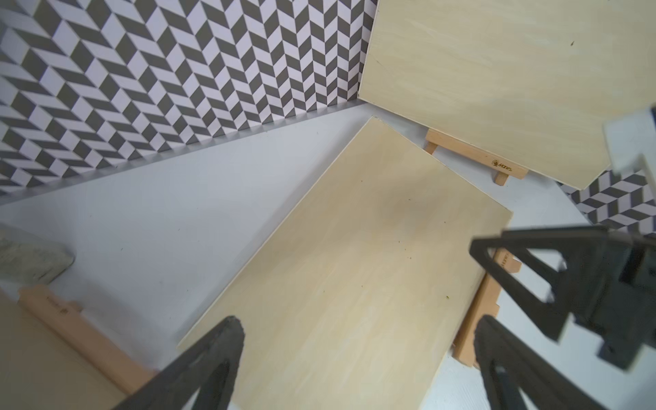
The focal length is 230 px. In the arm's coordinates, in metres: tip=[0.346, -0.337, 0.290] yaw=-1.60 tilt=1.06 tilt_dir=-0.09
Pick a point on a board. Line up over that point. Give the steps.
Board: at (354, 266)
Spot straight below the gripper: (319, 367)
Gap right in the image ≈ 0.051 m
Gap up in the image ≈ 0.132 m
Image right, in the arm's axes = (cos(yaw), sin(yaw)) = (cos(-1.60), sin(-1.60)) = (-0.029, -1.000)
Image up, in the arm's axes = (-sin(yaw), cos(yaw)) = (1.000, -0.029)
Move = gap right × image right + gap up × image up = 0.051 × (-0.029, -1.000) + 0.132 × (1.000, -0.029) = (0.131, -0.055) m
Target = tip + move = (0.346, -0.337) + (0.131, -0.055) = (0.477, -0.392) m
Distance to move = √(0.131² + (-0.055)²) = 0.142 m
Lined up to begin with (within 0.02 m)? 0.142 ≥ 0.02, so no
